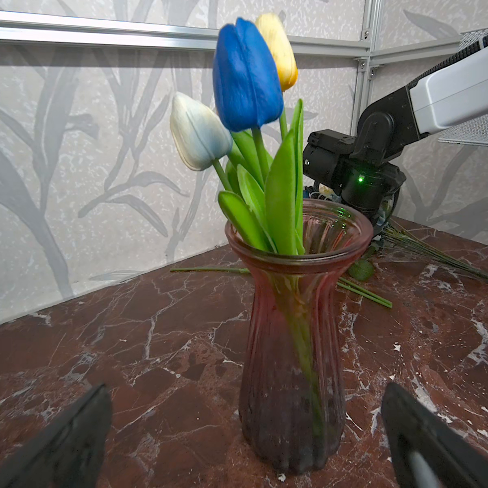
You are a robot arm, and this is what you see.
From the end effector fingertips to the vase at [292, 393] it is 14 cm.
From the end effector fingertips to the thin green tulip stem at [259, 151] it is 11 cm.
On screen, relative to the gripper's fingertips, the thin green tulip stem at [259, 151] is higher.
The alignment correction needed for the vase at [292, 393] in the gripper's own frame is 4 cm right and 11 cm down.
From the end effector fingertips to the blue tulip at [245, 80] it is 11 cm.
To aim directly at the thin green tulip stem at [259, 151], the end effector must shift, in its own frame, up.
